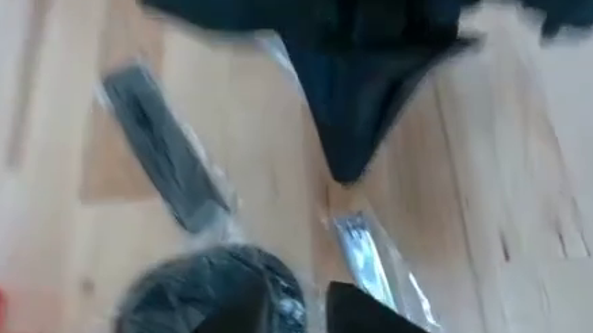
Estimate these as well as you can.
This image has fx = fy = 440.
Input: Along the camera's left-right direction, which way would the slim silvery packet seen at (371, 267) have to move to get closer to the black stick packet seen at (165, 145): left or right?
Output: Left
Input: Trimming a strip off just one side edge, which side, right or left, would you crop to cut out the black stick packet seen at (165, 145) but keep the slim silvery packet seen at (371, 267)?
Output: Left
